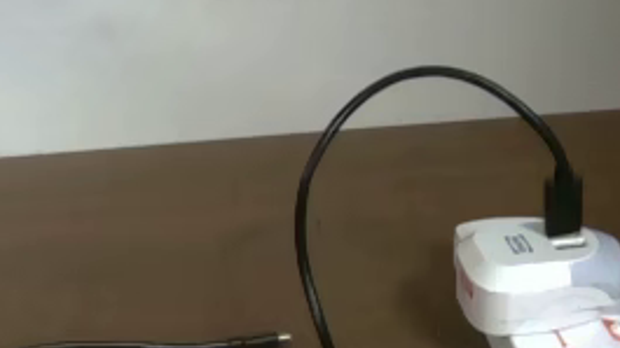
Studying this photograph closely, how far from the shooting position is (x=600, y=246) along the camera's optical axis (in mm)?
350

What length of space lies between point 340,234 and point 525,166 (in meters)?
0.157

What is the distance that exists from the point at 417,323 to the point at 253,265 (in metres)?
0.105

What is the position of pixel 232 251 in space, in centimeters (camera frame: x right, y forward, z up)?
(-4.8, 46.4, -4.8)

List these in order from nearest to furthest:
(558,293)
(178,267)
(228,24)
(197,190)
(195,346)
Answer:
(558,293) < (195,346) < (178,267) < (197,190) < (228,24)

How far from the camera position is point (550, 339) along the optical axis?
34.0 centimetres

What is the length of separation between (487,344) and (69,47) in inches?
14.96

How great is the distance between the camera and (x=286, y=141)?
0.614m

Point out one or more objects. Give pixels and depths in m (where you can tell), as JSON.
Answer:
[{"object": "thin black charger cable", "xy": [314, 290]}, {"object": "white adapter plug", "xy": [520, 269], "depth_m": 0.338}]

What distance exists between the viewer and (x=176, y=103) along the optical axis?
60.5cm

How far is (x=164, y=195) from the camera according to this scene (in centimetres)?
53.5

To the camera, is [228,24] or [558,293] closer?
[558,293]

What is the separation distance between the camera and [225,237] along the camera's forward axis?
1.571ft

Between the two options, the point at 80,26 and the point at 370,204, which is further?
the point at 80,26

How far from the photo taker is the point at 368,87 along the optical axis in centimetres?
61.6

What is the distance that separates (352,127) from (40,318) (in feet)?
1.030

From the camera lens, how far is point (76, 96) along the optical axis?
59.2cm

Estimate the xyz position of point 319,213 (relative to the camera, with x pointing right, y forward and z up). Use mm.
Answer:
(5, 505, -27)
